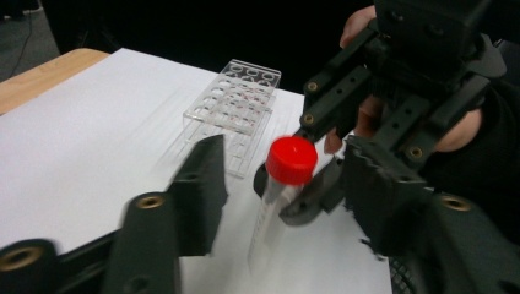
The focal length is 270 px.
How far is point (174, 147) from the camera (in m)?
0.35
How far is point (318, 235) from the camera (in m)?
0.28
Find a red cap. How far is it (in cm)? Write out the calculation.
Pixel: (291, 162)
Edge pixels: (269, 152), (314, 167)
Size in pixels = √((314 − 269)² + (167 − 152)²) = 47 px
Actual size ≈ 2.0 cm
Depth = focal length × actual size / size in pixels = 270 × 2.0 / 47 = 11.5 cm
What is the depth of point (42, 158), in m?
0.30
